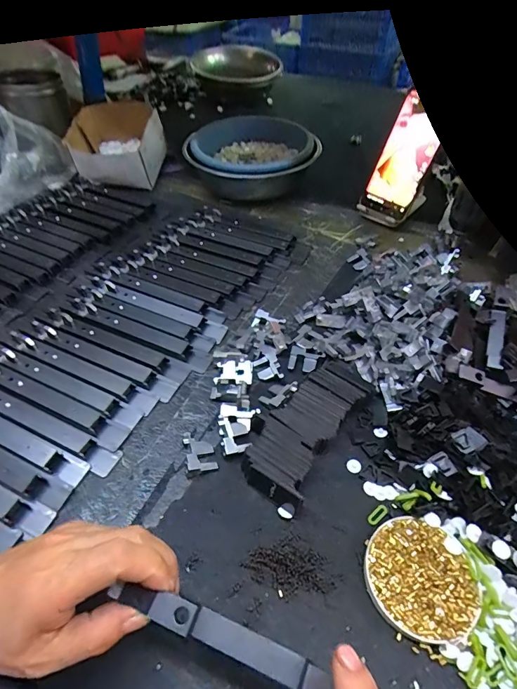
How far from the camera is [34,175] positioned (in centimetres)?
56.5

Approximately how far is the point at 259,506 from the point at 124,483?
115 mm

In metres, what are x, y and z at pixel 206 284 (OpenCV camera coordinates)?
(-0.064, -0.074, 0.482)

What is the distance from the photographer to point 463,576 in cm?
27.2

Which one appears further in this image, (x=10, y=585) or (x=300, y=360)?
(x=300, y=360)

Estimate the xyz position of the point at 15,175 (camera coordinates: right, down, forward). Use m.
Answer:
(-0.340, -0.237, 0.549)

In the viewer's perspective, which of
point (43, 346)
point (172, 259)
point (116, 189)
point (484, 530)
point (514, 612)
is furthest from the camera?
point (116, 189)

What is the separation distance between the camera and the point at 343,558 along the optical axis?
290mm

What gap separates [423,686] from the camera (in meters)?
0.242

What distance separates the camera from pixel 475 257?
529 mm

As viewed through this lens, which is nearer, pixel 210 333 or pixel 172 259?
pixel 210 333

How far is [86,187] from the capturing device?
2.164ft

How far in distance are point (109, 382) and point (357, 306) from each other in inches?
11.31

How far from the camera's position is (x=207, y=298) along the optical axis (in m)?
0.467

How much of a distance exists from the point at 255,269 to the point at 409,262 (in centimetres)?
19.4

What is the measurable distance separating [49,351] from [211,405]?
18.2 cm

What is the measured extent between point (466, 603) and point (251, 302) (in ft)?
1.153

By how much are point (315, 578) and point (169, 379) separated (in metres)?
0.221

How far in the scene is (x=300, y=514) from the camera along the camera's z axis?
0.311m

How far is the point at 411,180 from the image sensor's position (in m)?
0.559

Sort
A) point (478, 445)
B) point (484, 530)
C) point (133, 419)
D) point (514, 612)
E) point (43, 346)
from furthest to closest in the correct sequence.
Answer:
point (43, 346), point (133, 419), point (478, 445), point (484, 530), point (514, 612)

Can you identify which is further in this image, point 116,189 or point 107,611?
point 116,189

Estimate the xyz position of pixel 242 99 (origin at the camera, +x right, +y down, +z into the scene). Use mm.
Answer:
(-37, -574, 920)
